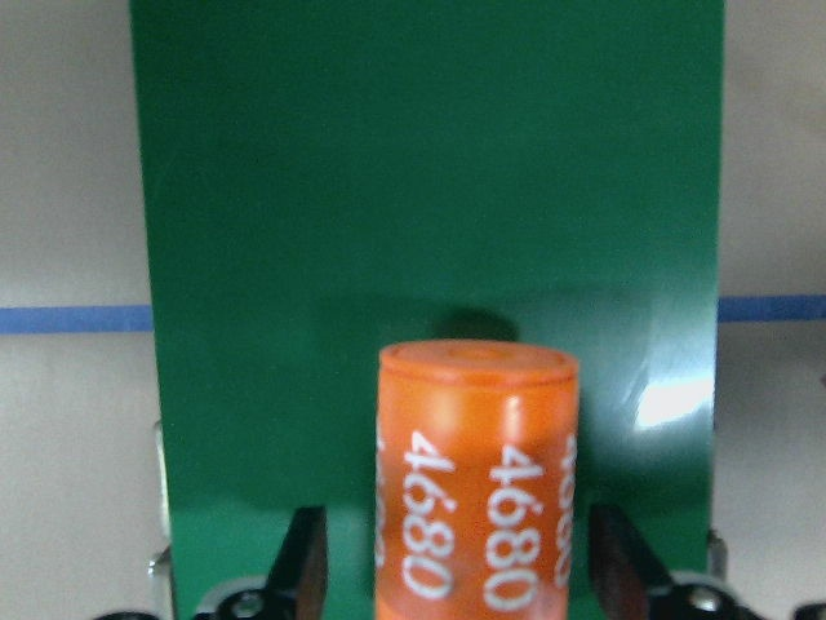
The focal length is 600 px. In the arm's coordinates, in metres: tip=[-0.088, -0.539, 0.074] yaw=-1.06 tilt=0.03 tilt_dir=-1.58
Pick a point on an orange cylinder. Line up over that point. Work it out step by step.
Orange cylinder: at (478, 479)
Where the gripper would land: (462, 526)
Offset right in the picture ≈ 0.000 m
Offset up in the picture ≈ 0.027 m
Picture right, in the arm's axes = (cos(yaw), sin(yaw)) = (cos(-1.06), sin(-1.06)) = (0.489, -0.872)
Picture up, in the arm's axes = (-sin(yaw), cos(yaw)) = (0.872, 0.489)
Move = offset right × picture right + offset up × picture up = 0.000 × (0.489, -0.872) + 0.027 × (0.872, 0.489) = (0.024, 0.013) m
New position = tip + move = (-0.088, -0.539) + (0.024, 0.013) = (-0.064, -0.526) m
Distance to move = √(0.024² + 0.013²) = 0.027 m
Lined up before the move (within 0.02 m)? 0.027 ≥ 0.02, so no
